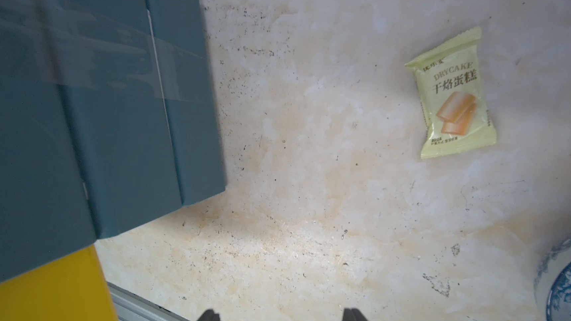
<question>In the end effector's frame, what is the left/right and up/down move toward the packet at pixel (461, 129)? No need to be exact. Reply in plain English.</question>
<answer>Depth aside, aligning with the packet at pixel (461, 129) needs a move of 14 centimeters right and 4 centimeters up.</answer>
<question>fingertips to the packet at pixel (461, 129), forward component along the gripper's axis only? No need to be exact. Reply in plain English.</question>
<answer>Depth-wise, along the approach, the packet at pixel (461, 129) lies in front of the fingers by 12 centimeters.</answer>
